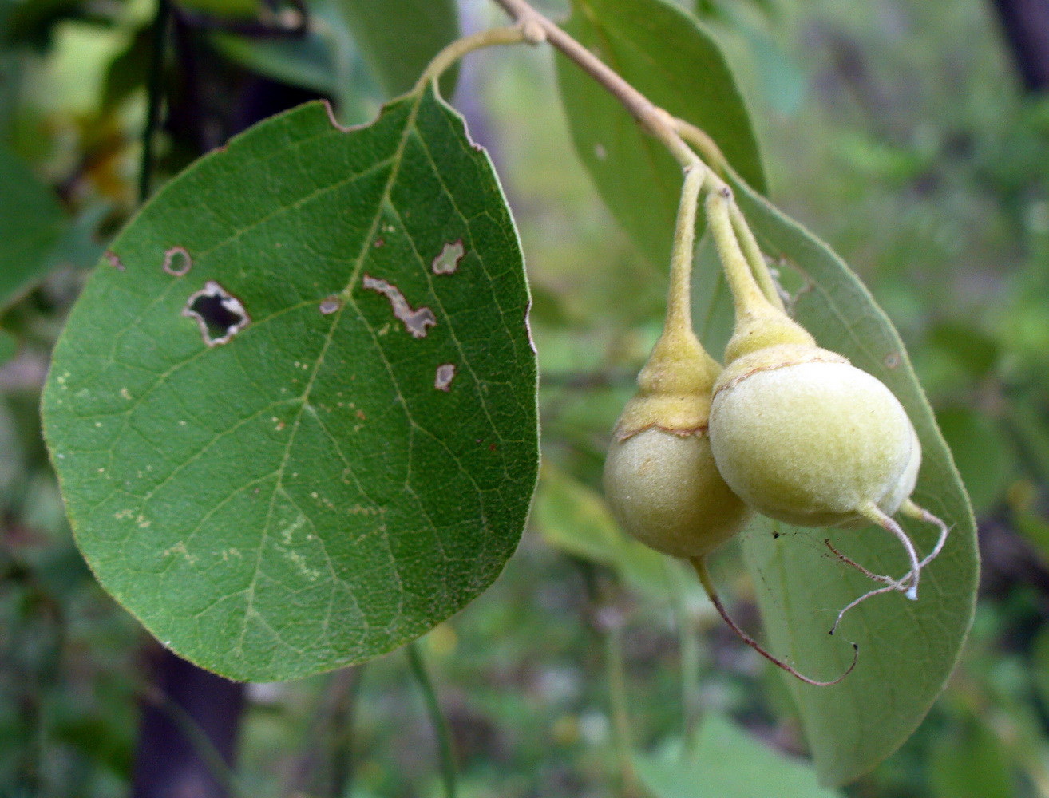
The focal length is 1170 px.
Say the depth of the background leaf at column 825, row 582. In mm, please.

Close to 97 mm.

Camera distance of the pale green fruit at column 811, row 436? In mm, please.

78 mm or so.

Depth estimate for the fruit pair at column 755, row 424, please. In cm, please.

It's 7.9 cm away.

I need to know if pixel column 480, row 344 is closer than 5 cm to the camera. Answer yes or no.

No.

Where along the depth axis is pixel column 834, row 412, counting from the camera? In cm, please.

Roughly 7.8 cm.

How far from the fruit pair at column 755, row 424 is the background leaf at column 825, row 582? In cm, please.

Approximately 2.5 cm.

